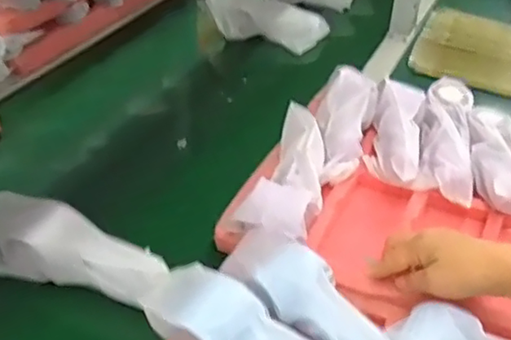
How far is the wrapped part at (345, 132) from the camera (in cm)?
71.7
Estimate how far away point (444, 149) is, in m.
0.68
